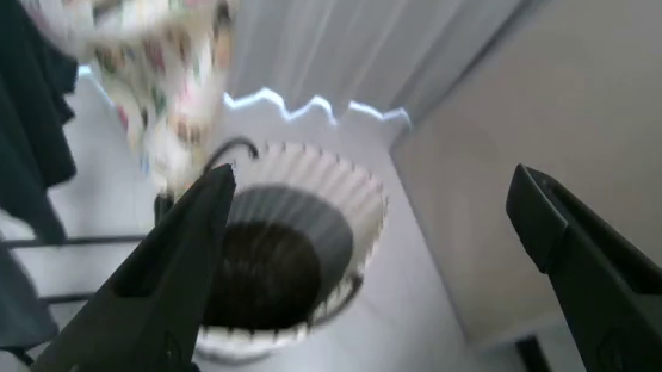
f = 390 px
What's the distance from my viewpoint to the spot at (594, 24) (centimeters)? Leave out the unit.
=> 94.4
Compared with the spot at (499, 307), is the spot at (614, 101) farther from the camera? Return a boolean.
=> false
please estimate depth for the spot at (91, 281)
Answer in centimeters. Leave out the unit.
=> 94.3
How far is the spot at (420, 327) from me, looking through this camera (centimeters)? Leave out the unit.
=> 122.5
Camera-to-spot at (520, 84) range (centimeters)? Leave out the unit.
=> 110.5
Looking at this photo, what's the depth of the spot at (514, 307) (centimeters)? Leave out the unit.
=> 111.0
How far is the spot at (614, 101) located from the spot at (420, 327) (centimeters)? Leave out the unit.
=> 83.8
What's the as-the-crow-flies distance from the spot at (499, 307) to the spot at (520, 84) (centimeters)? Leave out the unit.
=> 67.3
